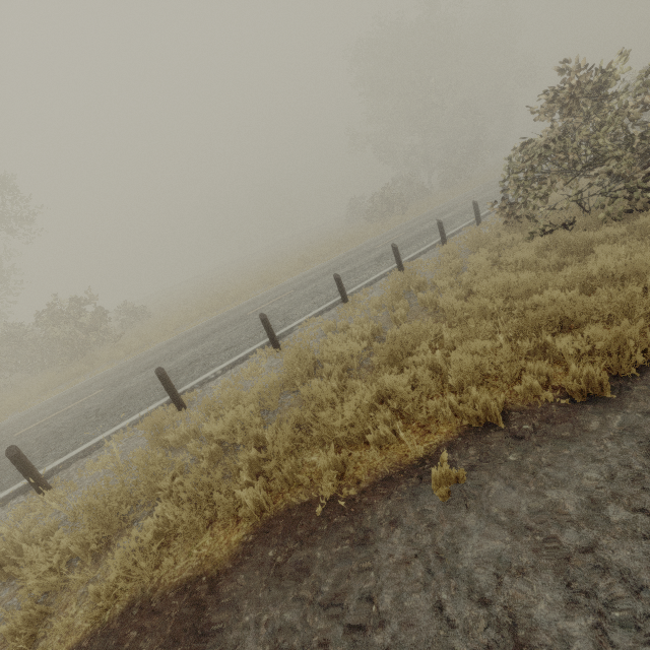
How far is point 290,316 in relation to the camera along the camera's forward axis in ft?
33.5

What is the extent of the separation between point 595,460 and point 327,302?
7.91 m

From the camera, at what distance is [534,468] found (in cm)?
327

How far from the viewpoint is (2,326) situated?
1755 centimetres

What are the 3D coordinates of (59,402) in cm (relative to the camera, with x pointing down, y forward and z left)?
(250, 1045, 854)

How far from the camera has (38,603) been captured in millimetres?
3707

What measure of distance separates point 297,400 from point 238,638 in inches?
128

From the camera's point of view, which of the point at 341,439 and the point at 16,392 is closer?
the point at 341,439

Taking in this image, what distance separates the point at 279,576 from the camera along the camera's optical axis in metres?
3.18

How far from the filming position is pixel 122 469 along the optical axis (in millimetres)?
5551

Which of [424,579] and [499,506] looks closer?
[424,579]

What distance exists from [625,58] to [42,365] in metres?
24.7

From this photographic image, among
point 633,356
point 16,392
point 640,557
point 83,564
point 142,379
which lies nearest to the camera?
point 640,557

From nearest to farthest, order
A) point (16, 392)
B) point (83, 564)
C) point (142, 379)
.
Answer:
point (83, 564)
point (142, 379)
point (16, 392)

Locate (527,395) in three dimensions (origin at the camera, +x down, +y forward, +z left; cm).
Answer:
(90, 412, -257)

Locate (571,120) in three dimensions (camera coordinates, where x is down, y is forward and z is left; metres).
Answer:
(-4.84, 7.69, -5.83)

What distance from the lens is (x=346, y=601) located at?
2783 mm

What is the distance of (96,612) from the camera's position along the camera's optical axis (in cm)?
337

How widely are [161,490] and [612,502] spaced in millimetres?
5003

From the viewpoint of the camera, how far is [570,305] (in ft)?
16.6

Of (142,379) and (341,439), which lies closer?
(341,439)

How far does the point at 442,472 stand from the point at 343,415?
64.8 inches

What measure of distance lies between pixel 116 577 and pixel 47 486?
11.3ft
